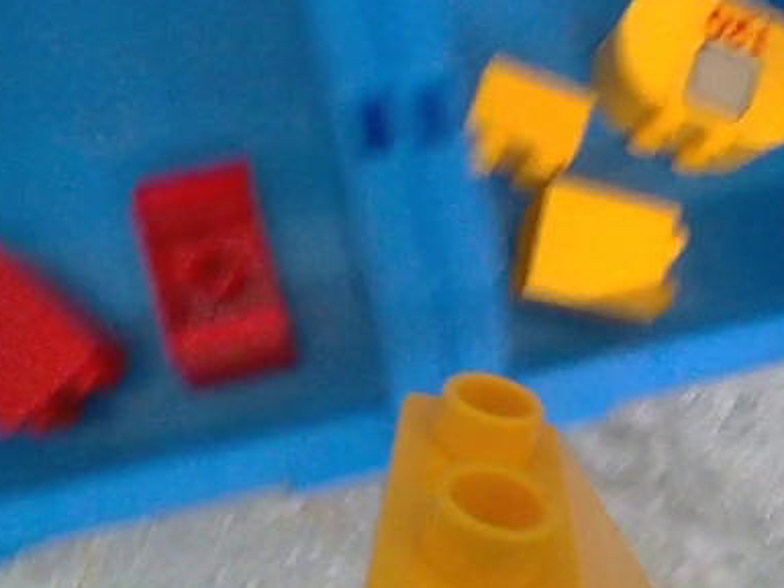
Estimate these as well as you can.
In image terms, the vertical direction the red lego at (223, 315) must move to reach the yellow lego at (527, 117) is up.
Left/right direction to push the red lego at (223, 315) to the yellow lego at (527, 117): right.
